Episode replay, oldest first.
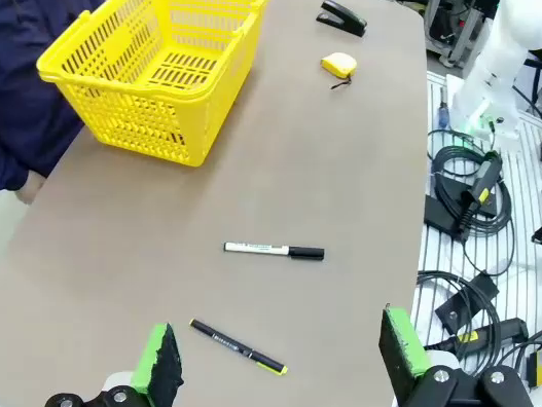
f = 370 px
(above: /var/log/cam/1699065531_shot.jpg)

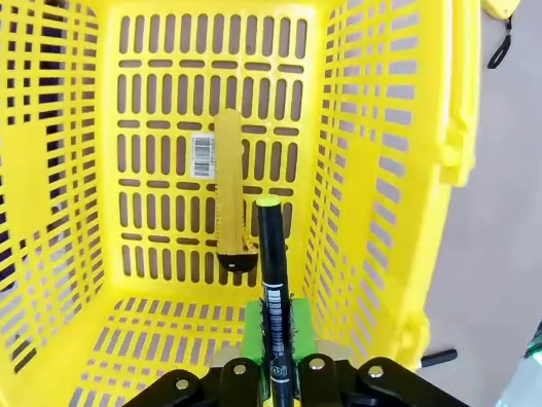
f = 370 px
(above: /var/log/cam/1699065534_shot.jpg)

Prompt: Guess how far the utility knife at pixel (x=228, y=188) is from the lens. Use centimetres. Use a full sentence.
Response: The estimated depth of the utility knife at pixel (x=228, y=188) from the camera is 31.1cm.

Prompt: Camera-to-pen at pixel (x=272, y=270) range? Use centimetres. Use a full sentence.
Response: The distance between the camera and the pen at pixel (x=272, y=270) comes out to 13.0cm.

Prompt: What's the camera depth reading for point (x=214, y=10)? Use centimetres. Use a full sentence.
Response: The camera is separated from point (x=214, y=10) by 28.1cm.

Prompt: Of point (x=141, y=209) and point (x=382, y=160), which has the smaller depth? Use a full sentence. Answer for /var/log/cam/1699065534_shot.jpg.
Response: Depth-wise, of point (x=141, y=209) and point (x=382, y=160), the nearer is point (x=382, y=160).

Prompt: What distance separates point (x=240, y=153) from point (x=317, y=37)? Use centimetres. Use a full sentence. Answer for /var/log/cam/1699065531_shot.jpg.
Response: The direct distance between point (x=240, y=153) and point (x=317, y=37) works out to 38.3cm.

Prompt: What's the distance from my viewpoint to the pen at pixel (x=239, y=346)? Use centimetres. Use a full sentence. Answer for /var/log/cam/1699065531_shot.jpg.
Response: Along the camera's viewing axis, the pen at pixel (x=239, y=346) is 43.3cm out.

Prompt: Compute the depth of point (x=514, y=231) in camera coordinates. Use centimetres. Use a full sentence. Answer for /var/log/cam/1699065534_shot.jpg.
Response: The distance between the lens and point (x=514, y=231) is 35.7cm.

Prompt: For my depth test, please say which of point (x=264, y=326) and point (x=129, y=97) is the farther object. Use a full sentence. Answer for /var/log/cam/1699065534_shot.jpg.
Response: Between point (x=264, y=326) and point (x=129, y=97), the one lying at greater depth is point (x=129, y=97).

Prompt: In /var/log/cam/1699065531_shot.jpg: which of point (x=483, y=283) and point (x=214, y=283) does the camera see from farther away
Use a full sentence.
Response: Looking at point (x=483, y=283) and point (x=214, y=283), the one further back is point (x=483, y=283).

